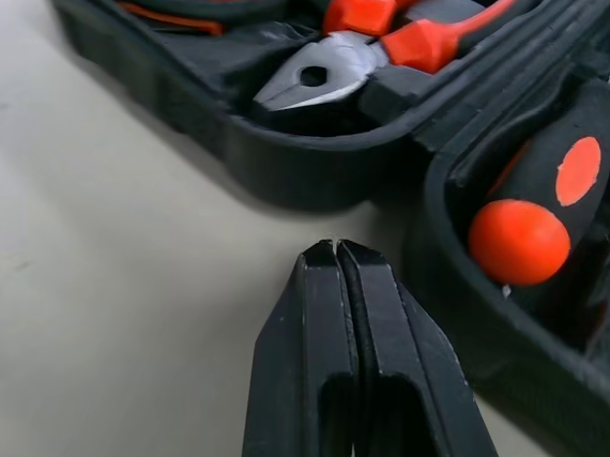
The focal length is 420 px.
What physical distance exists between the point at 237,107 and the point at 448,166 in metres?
0.05

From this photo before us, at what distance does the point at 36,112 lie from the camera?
120 mm

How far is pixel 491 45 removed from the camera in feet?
0.42

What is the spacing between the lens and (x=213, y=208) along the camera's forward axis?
11.1 cm

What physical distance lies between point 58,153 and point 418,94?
0.317 feet

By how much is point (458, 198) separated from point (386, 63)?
50 millimetres

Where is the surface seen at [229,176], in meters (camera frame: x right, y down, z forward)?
(-0.021, -0.015, 0.118)

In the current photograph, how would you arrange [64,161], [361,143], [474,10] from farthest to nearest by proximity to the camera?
[474,10]
[64,161]
[361,143]

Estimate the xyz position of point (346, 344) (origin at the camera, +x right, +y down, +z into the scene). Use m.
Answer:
(0.006, 0.017, 0.063)

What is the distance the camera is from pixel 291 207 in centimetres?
11.1

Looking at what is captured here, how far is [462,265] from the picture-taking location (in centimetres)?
7.6

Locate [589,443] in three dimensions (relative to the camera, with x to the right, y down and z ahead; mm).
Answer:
(52, 39, 76)

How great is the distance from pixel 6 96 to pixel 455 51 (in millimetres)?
135

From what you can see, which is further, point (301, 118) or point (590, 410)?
point (301, 118)

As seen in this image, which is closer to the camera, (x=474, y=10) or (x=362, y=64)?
(x=362, y=64)

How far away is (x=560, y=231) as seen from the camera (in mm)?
90

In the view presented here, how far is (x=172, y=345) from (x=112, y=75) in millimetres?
90

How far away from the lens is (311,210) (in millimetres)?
110

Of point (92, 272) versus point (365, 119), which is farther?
point (365, 119)

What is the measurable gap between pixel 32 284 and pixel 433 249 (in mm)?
86

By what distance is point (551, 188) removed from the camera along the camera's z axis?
0.10 meters

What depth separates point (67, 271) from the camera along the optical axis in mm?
95

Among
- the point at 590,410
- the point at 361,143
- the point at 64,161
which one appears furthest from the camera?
the point at 64,161
